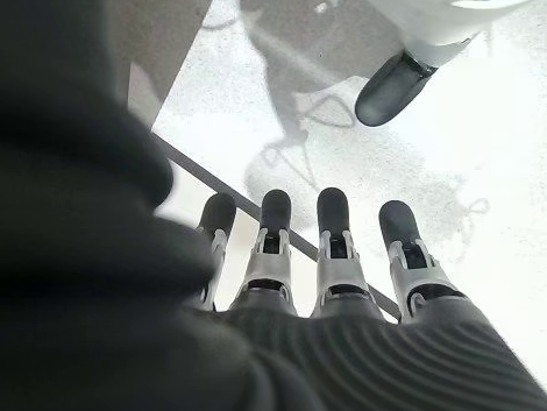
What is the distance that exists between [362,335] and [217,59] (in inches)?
23.33

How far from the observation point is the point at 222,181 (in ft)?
2.04

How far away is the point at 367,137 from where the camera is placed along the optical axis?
1.827 feet

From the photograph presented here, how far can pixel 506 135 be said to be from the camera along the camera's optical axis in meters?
0.51

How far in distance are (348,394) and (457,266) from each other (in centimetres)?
58.1

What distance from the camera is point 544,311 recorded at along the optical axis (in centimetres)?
54.3

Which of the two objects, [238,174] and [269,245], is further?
[238,174]

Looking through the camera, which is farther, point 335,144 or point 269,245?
point 335,144

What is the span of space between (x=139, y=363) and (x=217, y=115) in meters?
0.59

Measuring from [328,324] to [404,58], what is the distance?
49.9cm

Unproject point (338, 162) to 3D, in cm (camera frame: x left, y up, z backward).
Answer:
(-10.7, 7.2, -57.3)

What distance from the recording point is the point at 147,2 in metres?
0.59

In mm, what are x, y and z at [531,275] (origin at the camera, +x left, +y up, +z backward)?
(-404, -109, -539)

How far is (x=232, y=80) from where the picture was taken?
58.7cm

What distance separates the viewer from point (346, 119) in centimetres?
55.7

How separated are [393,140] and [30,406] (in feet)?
1.86

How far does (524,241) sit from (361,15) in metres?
0.42

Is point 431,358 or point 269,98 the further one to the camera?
point 269,98

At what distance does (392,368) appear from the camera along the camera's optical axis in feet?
0.21

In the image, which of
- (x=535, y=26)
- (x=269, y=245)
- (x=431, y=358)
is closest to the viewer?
(x=431, y=358)

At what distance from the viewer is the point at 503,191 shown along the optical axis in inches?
20.74

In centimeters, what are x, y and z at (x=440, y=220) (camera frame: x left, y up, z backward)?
(-26.9, -2.4, -55.6)

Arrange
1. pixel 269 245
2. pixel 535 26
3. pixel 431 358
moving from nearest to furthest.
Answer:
pixel 431 358, pixel 269 245, pixel 535 26
